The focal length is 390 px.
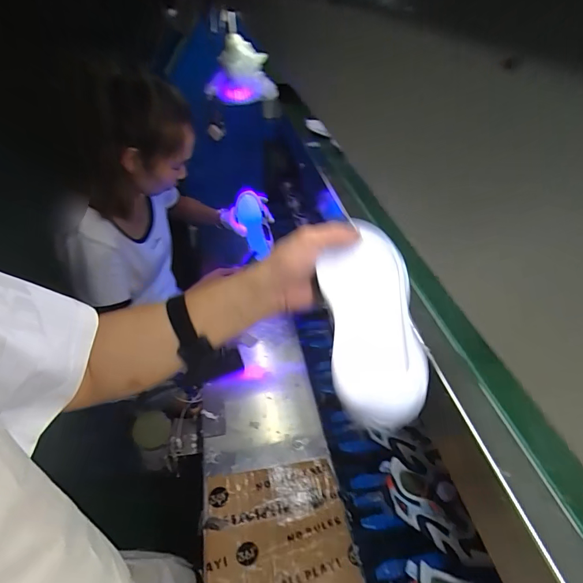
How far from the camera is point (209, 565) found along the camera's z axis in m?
0.571

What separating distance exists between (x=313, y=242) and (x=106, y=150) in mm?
487

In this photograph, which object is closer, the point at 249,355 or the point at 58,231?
the point at 58,231

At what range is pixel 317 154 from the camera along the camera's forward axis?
2.821ft

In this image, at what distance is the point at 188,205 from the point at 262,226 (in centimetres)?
23.2

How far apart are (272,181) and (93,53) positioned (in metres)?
0.704

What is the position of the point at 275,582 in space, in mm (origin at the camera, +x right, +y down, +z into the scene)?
(-24, 419, 559)

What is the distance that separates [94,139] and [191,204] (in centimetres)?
37.8

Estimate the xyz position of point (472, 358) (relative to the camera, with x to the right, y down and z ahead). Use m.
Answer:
(0.185, 0.068, 0.396)

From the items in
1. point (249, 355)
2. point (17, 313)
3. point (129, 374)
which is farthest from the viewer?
point (249, 355)

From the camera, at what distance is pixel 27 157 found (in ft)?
2.076

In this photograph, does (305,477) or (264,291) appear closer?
(264,291)

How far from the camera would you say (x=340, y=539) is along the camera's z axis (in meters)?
0.604

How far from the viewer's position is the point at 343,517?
0.627 meters

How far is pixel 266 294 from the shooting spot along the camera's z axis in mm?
412

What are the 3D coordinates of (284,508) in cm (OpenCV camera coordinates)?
(-1.2, 35.4, 63.3)

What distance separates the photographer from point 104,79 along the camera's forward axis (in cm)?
62.8

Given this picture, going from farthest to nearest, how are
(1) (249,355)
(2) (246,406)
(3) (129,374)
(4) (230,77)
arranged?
(1) (249,355) > (2) (246,406) > (4) (230,77) > (3) (129,374)

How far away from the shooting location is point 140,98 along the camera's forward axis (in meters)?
0.630

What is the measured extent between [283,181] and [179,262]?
47.0cm

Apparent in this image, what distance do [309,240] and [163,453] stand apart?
22.48 inches

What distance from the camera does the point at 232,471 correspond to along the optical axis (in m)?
0.678

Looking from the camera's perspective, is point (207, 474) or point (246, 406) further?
point (246, 406)
